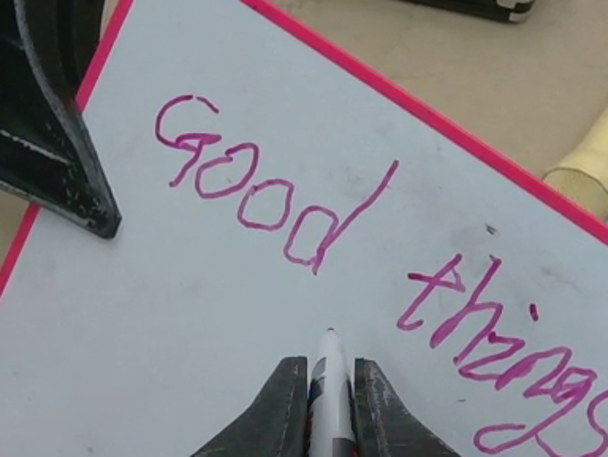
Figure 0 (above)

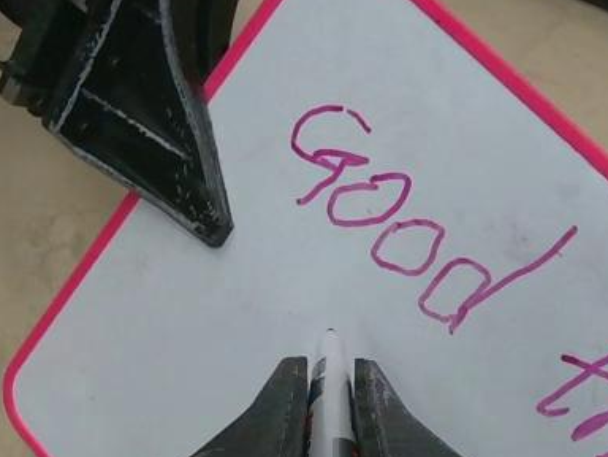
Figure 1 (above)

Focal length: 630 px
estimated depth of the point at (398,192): 222 mm
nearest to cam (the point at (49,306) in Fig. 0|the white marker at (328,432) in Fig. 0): the white marker at (328,432) in Fig. 0
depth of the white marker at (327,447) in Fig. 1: 106 mm
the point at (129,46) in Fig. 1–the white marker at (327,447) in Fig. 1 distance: 195 mm
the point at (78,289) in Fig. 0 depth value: 257 mm
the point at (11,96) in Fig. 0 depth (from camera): 260 mm
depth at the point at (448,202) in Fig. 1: 213 mm
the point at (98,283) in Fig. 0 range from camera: 253 mm
